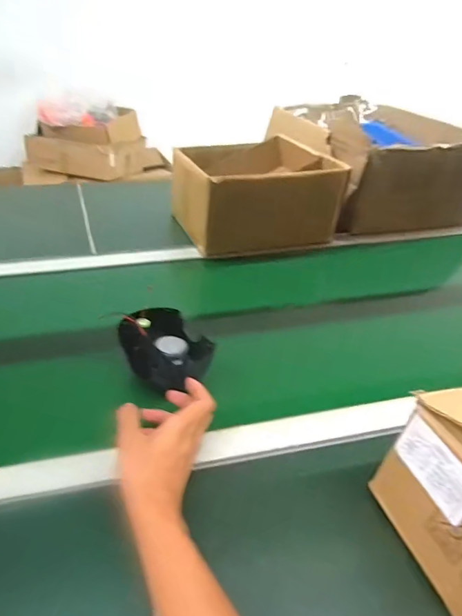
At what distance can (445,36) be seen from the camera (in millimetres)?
2114

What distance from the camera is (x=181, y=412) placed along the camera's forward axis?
0.426m

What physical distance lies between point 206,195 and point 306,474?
0.508 metres

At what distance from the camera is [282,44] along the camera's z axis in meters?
2.297

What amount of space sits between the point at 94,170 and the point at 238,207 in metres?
1.221

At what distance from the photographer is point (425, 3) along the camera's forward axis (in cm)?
209.8

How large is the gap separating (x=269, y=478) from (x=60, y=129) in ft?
5.822

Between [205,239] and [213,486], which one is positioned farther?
[205,239]

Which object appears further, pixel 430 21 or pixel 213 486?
pixel 430 21

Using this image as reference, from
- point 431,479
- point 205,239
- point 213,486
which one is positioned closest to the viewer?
point 431,479

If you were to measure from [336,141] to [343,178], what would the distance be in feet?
0.444

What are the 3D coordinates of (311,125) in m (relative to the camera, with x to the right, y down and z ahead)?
(0.183, -0.438, 1.167)

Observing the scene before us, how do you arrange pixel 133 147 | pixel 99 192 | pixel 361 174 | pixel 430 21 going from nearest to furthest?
pixel 361 174
pixel 99 192
pixel 133 147
pixel 430 21

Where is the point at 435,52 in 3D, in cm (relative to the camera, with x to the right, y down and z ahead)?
(84.7, -108.3, 216.2)

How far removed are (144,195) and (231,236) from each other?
0.490 metres

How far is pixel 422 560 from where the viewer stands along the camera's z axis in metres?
0.403

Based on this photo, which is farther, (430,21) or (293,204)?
(430,21)

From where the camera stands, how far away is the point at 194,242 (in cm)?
86.1

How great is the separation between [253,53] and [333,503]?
91.88 inches

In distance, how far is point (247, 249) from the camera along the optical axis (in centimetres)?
88.4

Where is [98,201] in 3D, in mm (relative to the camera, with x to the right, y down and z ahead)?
(-342, -266, 1111)

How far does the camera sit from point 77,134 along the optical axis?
179.5 cm

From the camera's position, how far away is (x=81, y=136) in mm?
1795
